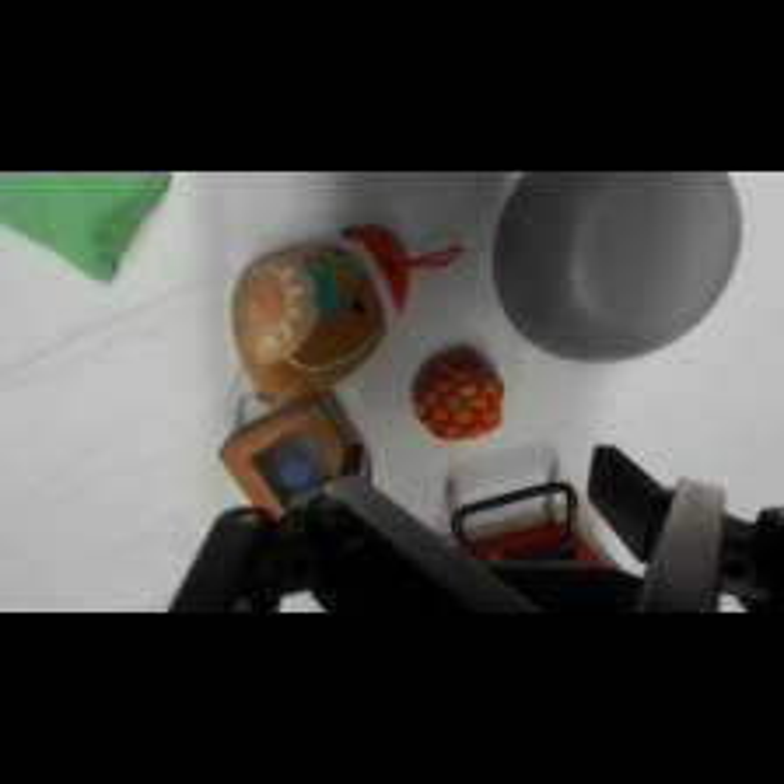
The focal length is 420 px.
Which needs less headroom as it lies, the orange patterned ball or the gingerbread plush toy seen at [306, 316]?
the orange patterned ball
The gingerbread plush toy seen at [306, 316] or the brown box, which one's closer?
the gingerbread plush toy
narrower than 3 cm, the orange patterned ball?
no
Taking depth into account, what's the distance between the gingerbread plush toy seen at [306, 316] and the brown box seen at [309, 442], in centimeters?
roughly 10.8 cm
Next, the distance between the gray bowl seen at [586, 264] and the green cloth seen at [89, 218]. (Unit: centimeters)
roughly 32.2 cm
